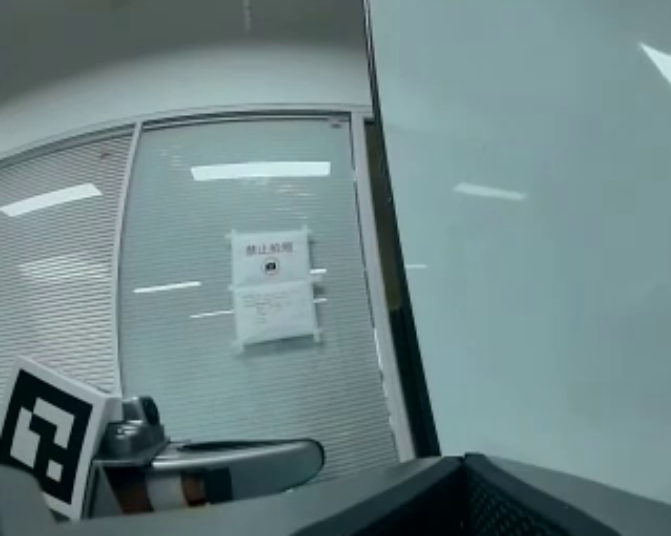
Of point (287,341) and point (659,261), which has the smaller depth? Point (659,261), I think.
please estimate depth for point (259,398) Approximately 1.22 m.
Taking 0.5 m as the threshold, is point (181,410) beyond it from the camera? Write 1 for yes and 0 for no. 1
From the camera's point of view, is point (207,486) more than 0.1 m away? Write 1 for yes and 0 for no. 1
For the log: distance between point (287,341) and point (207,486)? About 1.15 m apart.
